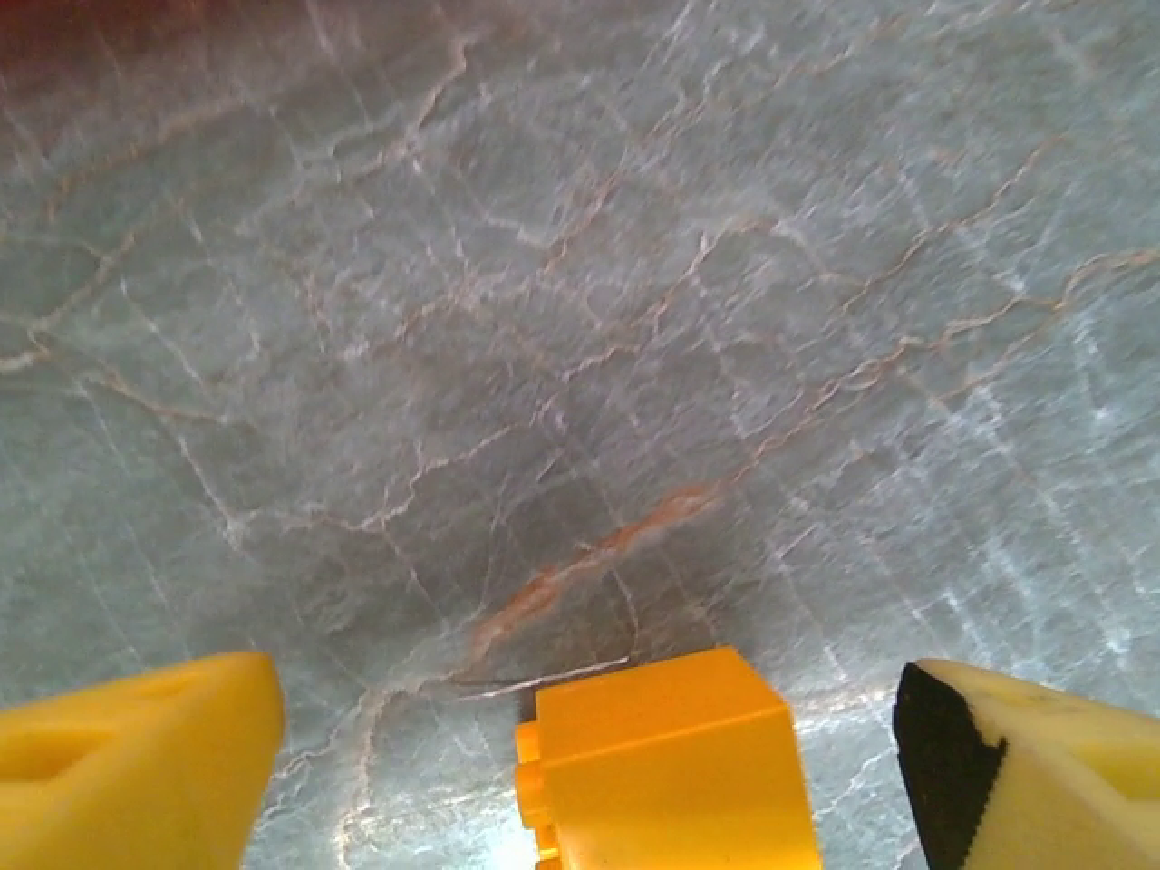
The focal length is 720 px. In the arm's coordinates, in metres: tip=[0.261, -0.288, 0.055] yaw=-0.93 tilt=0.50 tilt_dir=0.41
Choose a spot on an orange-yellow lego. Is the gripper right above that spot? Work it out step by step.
Orange-yellow lego: pixel (662, 765)
Spot straight below the gripper: (556, 627)
Gap right in the picture ≈ 0.013 m
Gap up in the picture ≈ -0.014 m
Picture right, in the arm's axes = (cos(yaw), sin(yaw)) = (cos(-0.93), sin(-0.93)) = (0.598, -0.802)
Picture up, in the arm's axes = (-sin(yaw), cos(yaw)) = (0.802, 0.598)
Move = gap right × picture right + gap up × picture up = 0.013 × (0.598, -0.802) + (-0.014) × (0.802, 0.598) = (-0.003, -0.019) m
Target = tip + move = (0.261, -0.288) + (-0.003, -0.019) = (0.258, -0.307) m
Length of the move = √((-0.003)² + (-0.019)²) = 0.019 m
Lined up (within 0.02 m)? 0.019 < 0.02, so yes
